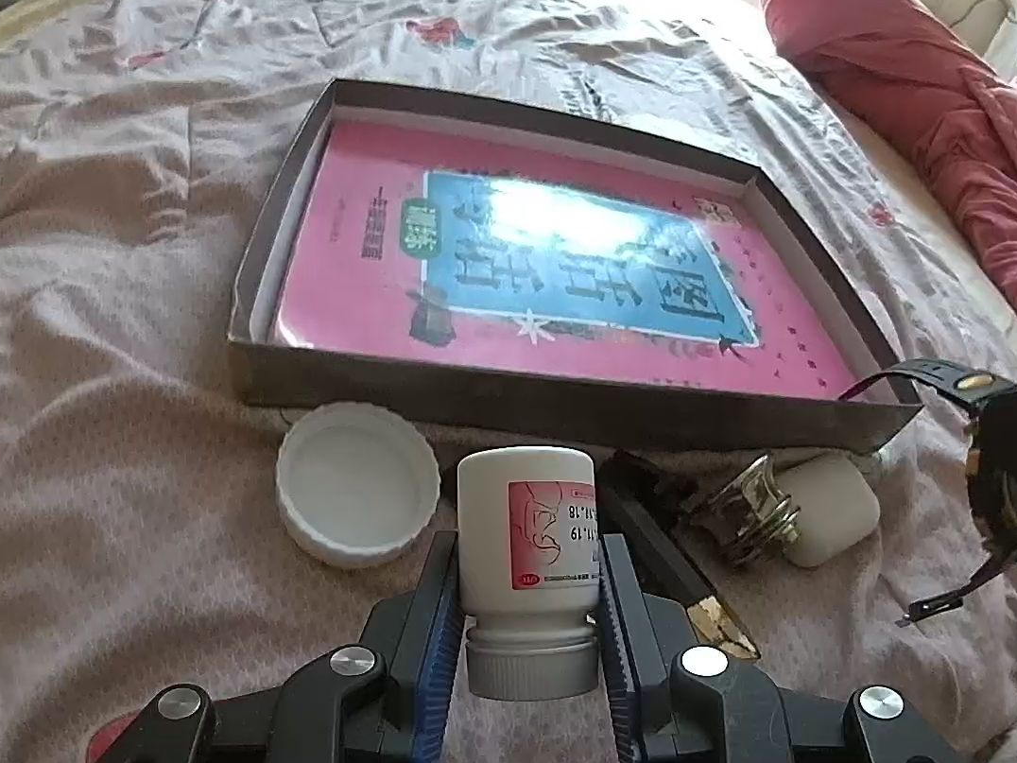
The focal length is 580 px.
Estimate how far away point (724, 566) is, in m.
0.21
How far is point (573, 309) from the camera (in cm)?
25.7
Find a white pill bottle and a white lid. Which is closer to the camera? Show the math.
White pill bottle: pixel (531, 571), depth ≈ 9.8 cm
White lid: pixel (357, 477), depth ≈ 16.7 cm
Compare the depths: 9.8 < 16.7
Closer to the camera: white pill bottle
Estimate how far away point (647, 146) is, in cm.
36.1
